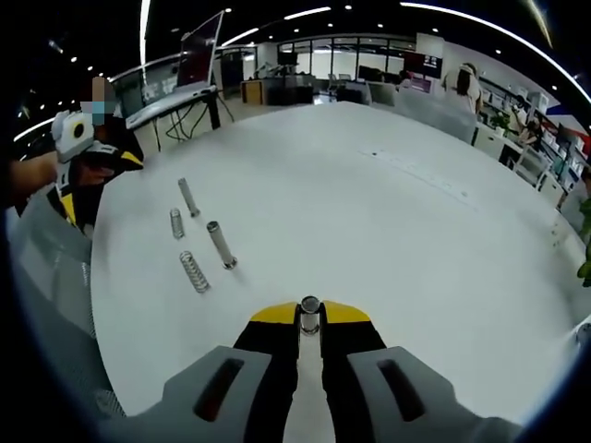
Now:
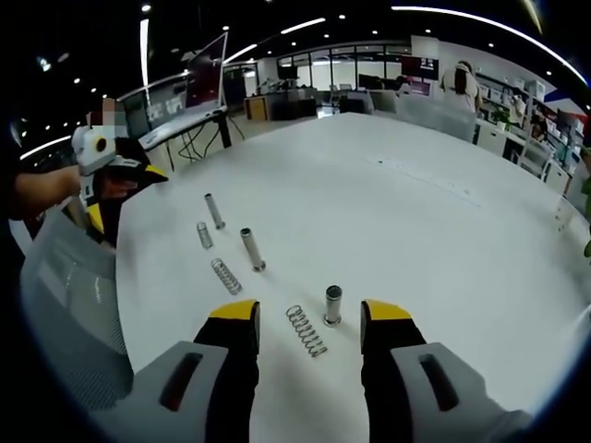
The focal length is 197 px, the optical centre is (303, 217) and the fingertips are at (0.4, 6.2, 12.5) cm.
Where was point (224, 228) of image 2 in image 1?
[199, 216]
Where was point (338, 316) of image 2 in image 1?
[315, 325]
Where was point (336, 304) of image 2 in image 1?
[313, 315]
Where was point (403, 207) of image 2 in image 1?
[396, 205]
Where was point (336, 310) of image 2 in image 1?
[313, 320]
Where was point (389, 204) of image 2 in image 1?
[381, 201]
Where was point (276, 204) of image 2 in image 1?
[257, 192]
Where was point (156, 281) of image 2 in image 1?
[126, 272]
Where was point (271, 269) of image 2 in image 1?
[241, 266]
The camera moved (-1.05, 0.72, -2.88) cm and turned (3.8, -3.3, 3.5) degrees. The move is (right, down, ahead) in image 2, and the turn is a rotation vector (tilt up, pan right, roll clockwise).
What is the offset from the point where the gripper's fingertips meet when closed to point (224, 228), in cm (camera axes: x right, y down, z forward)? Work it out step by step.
In image 1: (199, 216)
Lens distortion: too large to triangulate
Estimated depth ≈ 28.9 cm
Right of the camera ≈ -12.3 cm
Down from the camera ≈ 1.7 cm
Offset = (right, down, depth) − fingertips = (-12.3, 1.7, 28.9) − (0.4, 6.2, 12.5) = (-12.7, -4.5, 16.4) cm
Between the fingers? no
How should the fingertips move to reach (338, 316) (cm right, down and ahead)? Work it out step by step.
In image 1: (315, 325)
Lens distortion: too large to triangulate
Estimated depth ≈ 16.1 cm
Right of the camera ≈ 3.2 cm
Down from the camera ≈ 9.0 cm
Offset = (right, down, depth) − fingertips = (3.2, 9.0, 16.1) − (0.4, 6.2, 12.5) = (2.8, 2.8, 3.6) cm
Between the fingers? no
